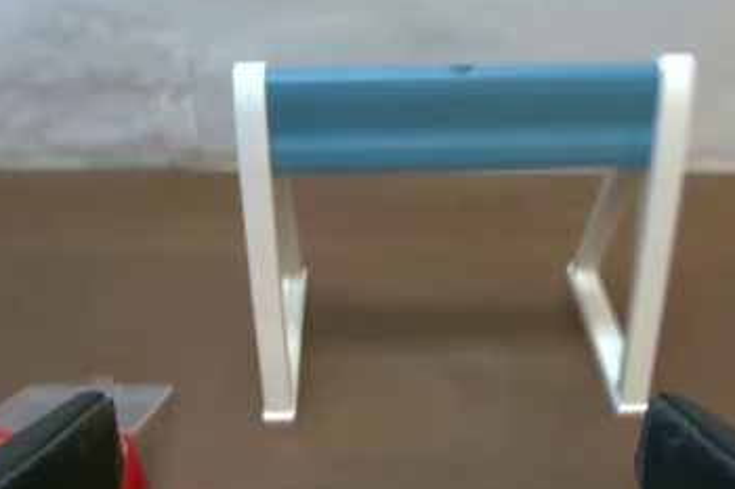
1. What lateral correction lines the TCP up with the blue-and-white stand located at column 458, row 120?
1.8 inches to the right
2. If the hand keeps moving straight where it points, how far until the fingertips are level with the blue-and-white stand located at column 458, row 120?
about 13.8 inches
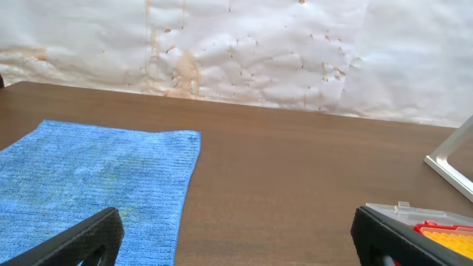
3. What lateral correction lines the TCP up with the tip box located at column 443, row 233?
8.3 inches to the right
4. If the hand keeps moving straight where it points, how far until the fingertips are level with the cloth located at column 88, row 177?
about 7.4 inches
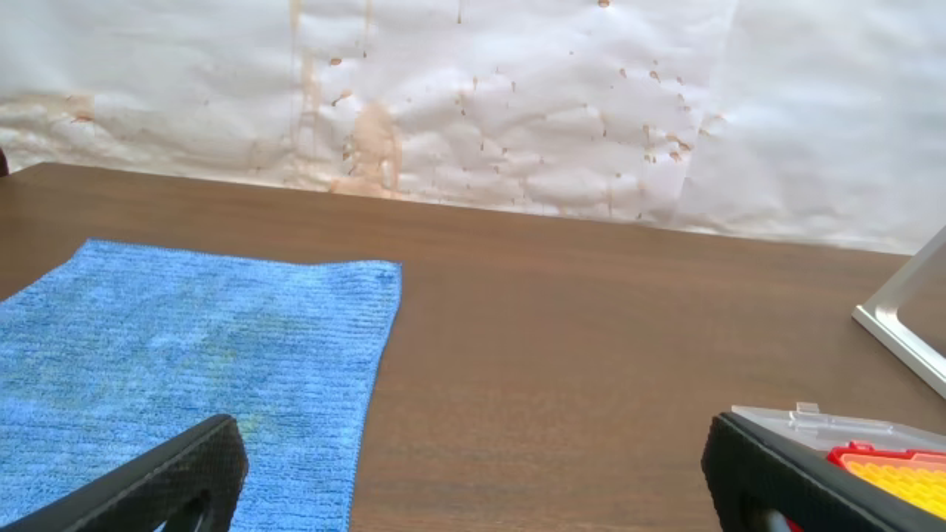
5. What lateral correction lines the TCP up with the cloth located at column 176, row 368?
8.1 inches to the left
6. If the hand keeps moving straight where it points, how far until the fingertips are level with the tip box located at column 872, row 458?
about 4.7 inches
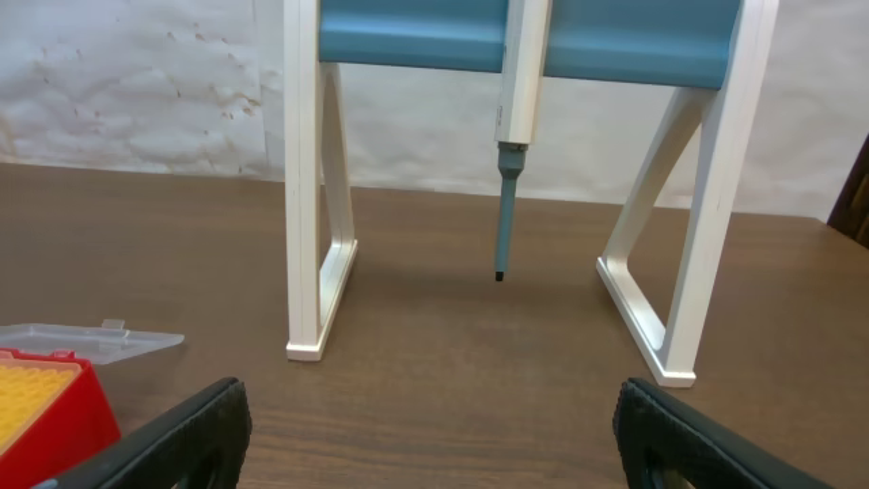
7. What lateral correction lines the TCP up with the pipette located at column 512, row 129?
1.8 inches to the right
8. If the hand keeps moving straight where it points, how far until the fingertips are level with the pipette located at column 512, row 129?
about 8.2 inches
